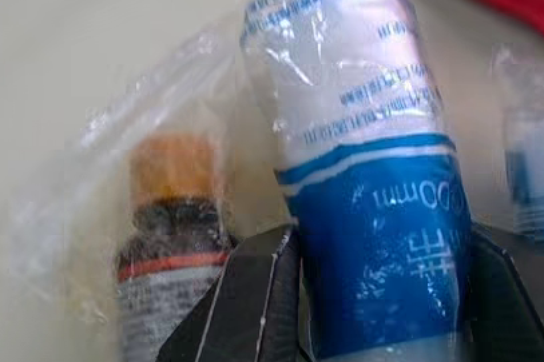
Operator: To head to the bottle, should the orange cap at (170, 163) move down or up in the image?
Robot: down
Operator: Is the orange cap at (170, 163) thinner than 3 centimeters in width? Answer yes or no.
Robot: yes
